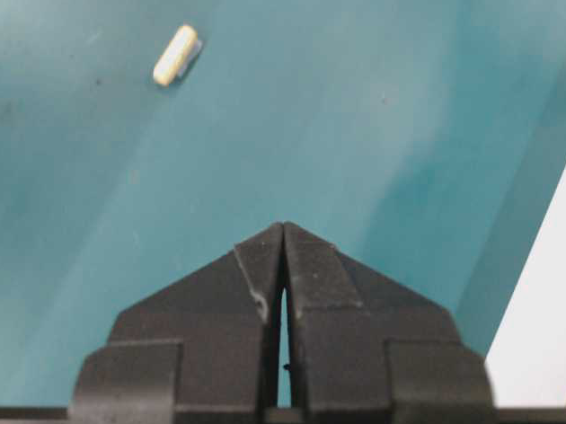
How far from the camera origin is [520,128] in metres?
0.268

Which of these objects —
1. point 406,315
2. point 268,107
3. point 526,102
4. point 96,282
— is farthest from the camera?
point 526,102

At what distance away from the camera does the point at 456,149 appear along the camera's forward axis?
258mm

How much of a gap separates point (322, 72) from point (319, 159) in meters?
0.039

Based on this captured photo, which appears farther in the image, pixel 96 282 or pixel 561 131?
pixel 561 131

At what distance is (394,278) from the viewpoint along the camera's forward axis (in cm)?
23.7

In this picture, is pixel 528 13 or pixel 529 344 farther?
pixel 528 13

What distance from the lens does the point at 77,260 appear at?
20.9 centimetres

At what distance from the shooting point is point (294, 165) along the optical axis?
0.778ft

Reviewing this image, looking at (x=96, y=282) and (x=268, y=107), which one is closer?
(x=96, y=282)

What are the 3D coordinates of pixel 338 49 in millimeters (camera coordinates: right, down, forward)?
(24, -70, 253)

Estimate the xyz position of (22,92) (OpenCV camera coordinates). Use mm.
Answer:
(-96, -44, 215)

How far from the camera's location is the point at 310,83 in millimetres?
246

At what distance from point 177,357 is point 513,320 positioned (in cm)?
20.2

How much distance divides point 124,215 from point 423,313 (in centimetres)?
15.4

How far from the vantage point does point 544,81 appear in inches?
10.93

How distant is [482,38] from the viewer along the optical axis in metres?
0.274

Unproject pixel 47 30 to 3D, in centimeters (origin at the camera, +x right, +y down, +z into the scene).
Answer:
(-8.9, -6.9, 22.1)

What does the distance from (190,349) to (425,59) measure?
0.721 feet

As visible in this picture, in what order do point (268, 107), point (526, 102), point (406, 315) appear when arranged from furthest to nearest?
1. point (526, 102)
2. point (268, 107)
3. point (406, 315)

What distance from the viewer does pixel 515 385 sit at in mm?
237

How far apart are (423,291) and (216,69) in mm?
123

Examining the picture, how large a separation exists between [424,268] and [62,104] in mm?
156
